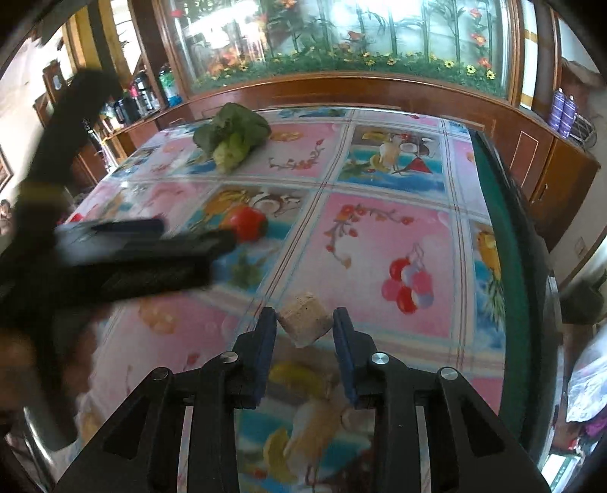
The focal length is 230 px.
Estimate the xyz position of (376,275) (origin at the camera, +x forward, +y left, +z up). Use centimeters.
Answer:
(16.4, -5.5, -1.7)

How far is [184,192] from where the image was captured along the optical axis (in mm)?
282

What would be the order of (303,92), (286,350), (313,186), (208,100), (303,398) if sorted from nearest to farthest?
1. (303,398)
2. (286,350)
3. (313,186)
4. (303,92)
5. (208,100)

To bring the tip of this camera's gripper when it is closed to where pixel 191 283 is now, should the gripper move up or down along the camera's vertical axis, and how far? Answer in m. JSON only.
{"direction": "up", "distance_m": 0.024}

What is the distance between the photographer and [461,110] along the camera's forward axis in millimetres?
687

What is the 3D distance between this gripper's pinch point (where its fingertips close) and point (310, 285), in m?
0.04

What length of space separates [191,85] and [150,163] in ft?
3.67

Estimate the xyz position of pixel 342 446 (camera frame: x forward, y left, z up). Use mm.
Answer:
(97, -23, -110)

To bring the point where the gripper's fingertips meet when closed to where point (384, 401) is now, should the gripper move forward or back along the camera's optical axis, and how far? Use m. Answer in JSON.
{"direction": "back", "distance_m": 0.074}

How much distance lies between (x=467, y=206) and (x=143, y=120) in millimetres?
1739

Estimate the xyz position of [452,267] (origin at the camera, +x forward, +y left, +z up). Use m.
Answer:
(0.155, -0.118, -0.012)

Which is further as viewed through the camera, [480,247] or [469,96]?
[469,96]

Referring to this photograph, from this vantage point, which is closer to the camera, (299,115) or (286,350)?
(286,350)

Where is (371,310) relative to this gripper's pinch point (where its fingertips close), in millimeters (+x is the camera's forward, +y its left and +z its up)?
(19, -45, -2)

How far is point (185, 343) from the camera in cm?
15.1

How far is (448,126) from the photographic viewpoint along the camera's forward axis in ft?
0.83

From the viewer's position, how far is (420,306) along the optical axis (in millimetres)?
143

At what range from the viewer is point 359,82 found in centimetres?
78.4

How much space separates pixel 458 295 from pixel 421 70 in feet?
3.44

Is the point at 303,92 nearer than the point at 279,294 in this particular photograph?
No

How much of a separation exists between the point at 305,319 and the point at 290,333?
0.039ft

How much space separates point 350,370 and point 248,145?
30.2cm

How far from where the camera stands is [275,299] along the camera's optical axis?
16.5 centimetres

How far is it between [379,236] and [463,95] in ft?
3.24

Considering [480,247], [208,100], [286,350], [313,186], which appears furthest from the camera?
[208,100]

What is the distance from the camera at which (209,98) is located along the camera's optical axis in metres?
1.04

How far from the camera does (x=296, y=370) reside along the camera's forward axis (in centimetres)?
13.1
